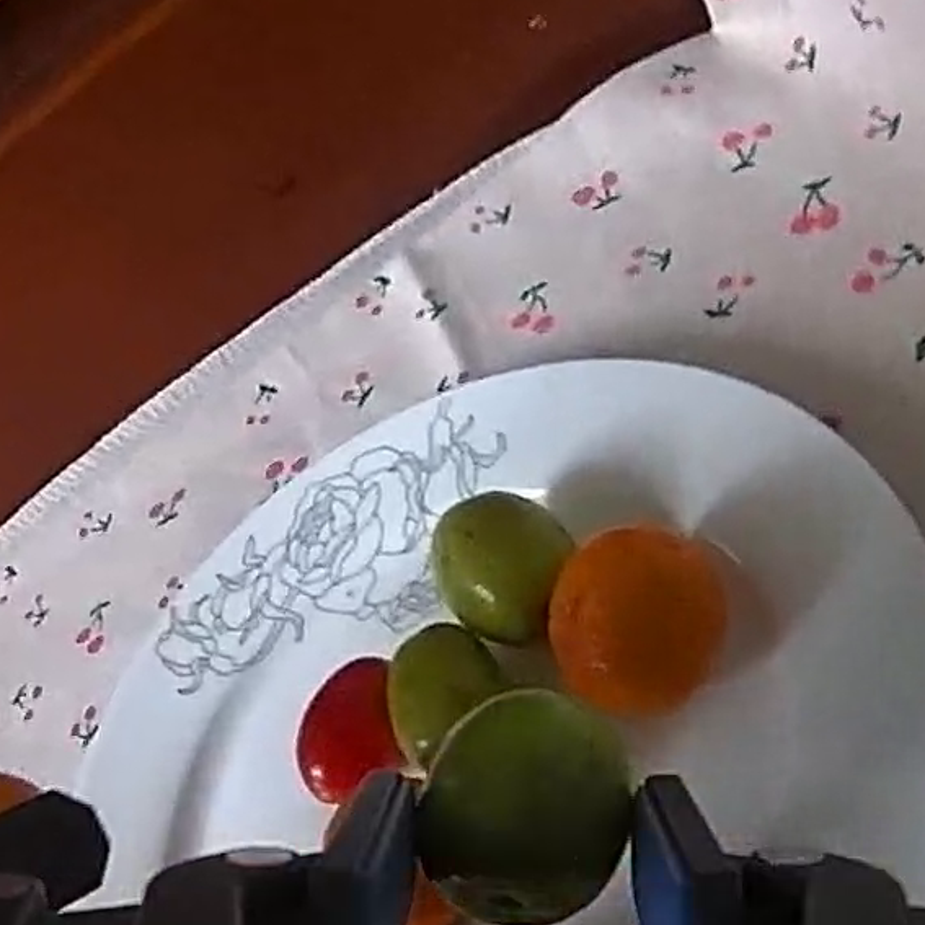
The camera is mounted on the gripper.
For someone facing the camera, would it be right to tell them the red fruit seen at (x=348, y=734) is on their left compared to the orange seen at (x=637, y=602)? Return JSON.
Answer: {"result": "no"}
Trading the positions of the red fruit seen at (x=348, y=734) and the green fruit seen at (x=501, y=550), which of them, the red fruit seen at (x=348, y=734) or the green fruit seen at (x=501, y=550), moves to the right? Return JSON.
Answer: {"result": "the red fruit"}
